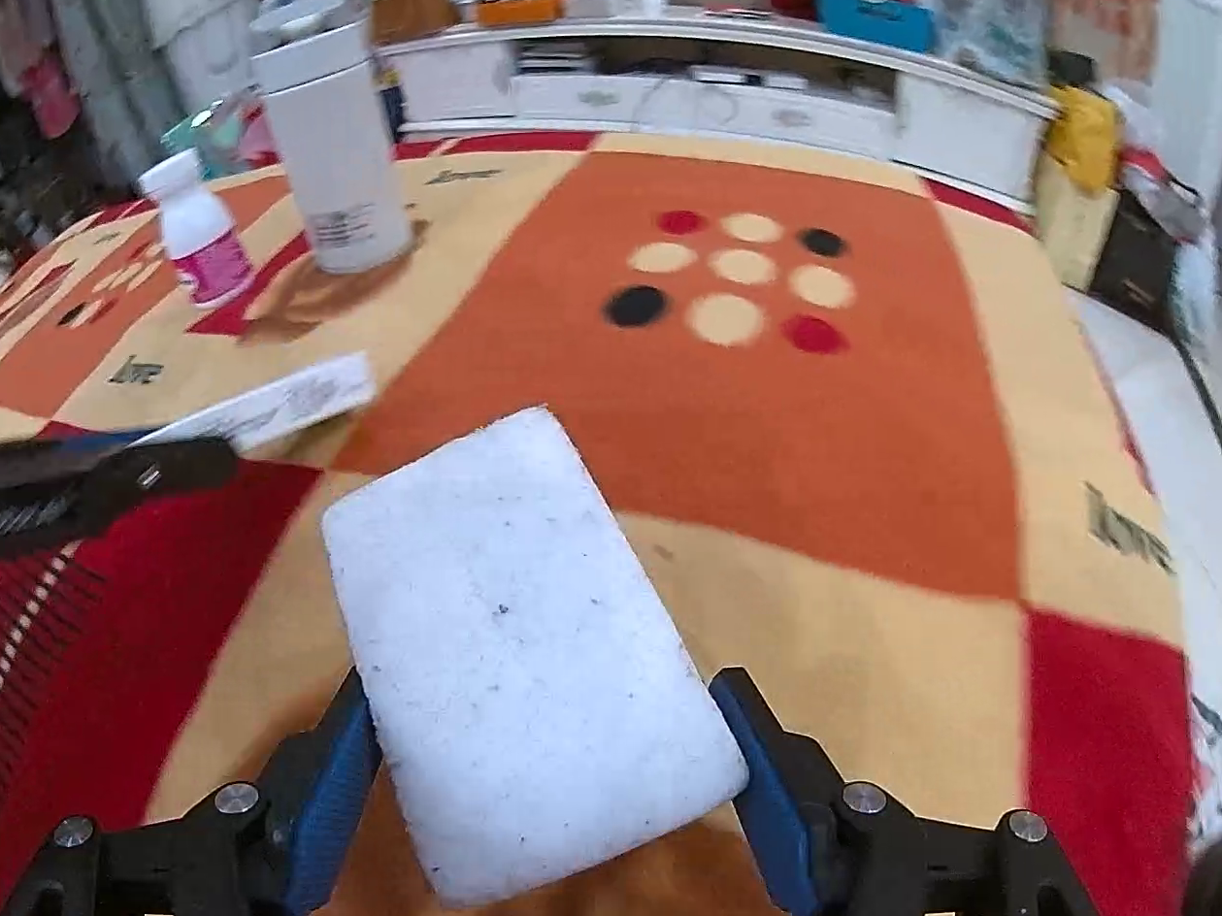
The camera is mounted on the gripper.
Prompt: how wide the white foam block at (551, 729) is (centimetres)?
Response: 5.3 cm.

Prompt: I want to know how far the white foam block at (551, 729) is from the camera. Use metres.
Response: 0.092 m.

